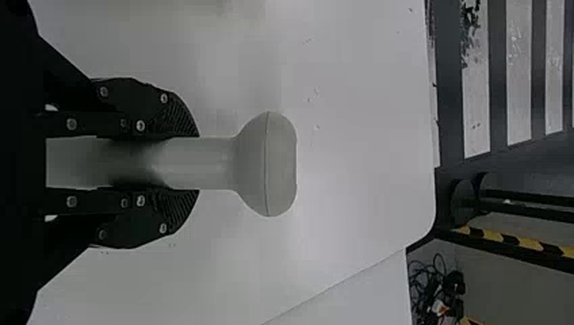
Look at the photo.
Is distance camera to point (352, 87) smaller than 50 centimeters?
Yep.
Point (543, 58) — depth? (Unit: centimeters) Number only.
282.5
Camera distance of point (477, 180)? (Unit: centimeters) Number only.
216.1
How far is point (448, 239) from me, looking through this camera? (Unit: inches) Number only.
49.5
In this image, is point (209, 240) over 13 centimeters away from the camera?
Yep.
